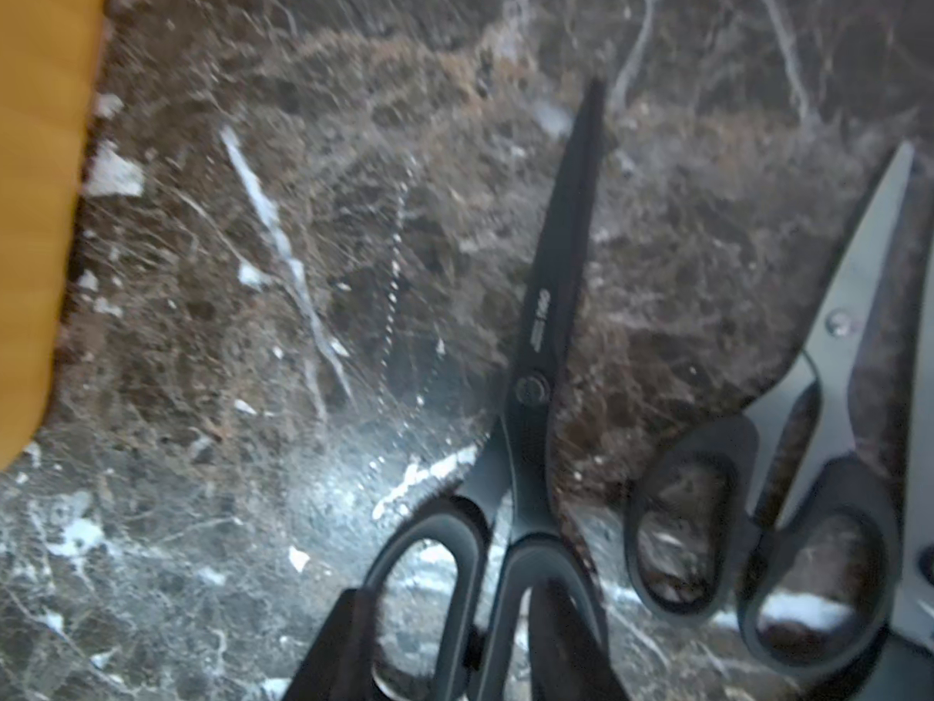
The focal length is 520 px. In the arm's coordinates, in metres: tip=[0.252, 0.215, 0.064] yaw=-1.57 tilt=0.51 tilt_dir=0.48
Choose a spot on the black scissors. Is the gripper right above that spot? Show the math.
Black scissors: at (455, 519)
Where the gripper would land: (491, 513)
Gap right in the picture ≈ -0.010 m
Gap up in the picture ≈ -0.001 m
Picture right, in the arm's axes = (cos(yaw), sin(yaw)) = (cos(-1.57), sin(-1.57)) = (0.001, -1.000)
Picture up, in the arm's axes = (-sin(yaw), cos(yaw)) = (1.000, 0.001)
Move = gap right × picture right + gap up × picture up = -0.010 × (0.001, -1.000) + (-0.001) × (1.000, 0.001) = (-0.001, 0.010) m
Target = tip + move = (0.252, 0.215) + (-0.001, 0.010) = (0.251, 0.225) m
Length of the move = √((-0.001)² + 0.010²) = 0.010 m
Lined up (within 0.02 m)? 0.010 < 0.02, so yes
